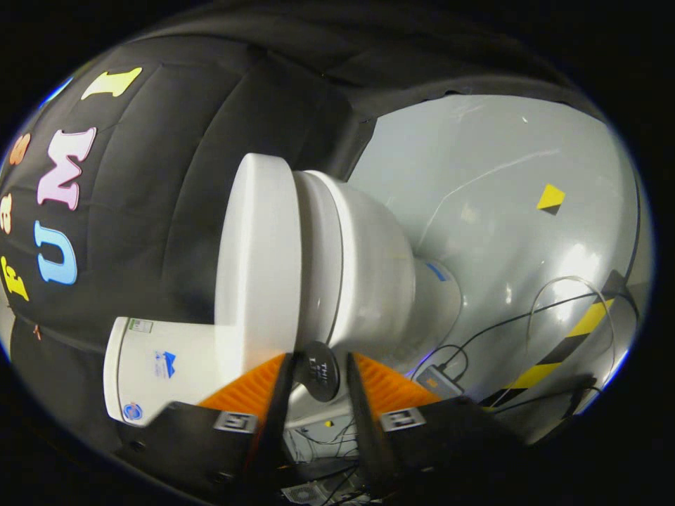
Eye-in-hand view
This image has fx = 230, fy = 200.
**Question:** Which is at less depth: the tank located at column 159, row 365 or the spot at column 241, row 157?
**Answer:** The tank located at column 159, row 365 is closer to the camera.

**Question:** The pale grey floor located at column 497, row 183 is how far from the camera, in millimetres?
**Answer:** Roughly 330 millimetres.

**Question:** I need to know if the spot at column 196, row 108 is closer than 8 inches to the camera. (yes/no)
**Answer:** No.

